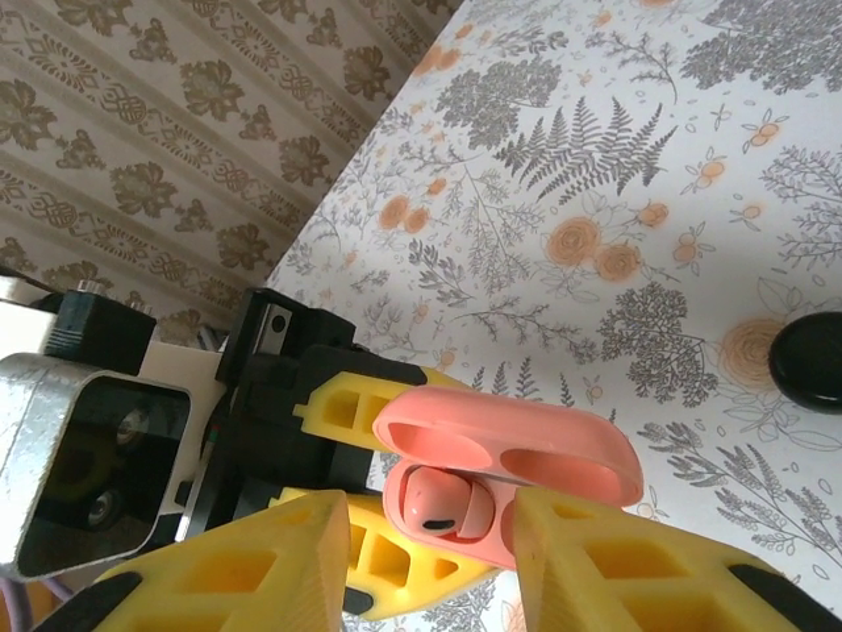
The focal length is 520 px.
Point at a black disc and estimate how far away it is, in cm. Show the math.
Pixel: (809, 362)
Endpoints: (805, 316), (805, 407)
Span in the image = 407 - 316 = 91 px
Physical span ~ 4.4 cm
Distance = focal length * physical span / span in the image = 520 * 4.4 / 91 = 25.1 cm
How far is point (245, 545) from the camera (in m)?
0.071
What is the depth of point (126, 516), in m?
0.122
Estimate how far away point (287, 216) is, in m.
0.704
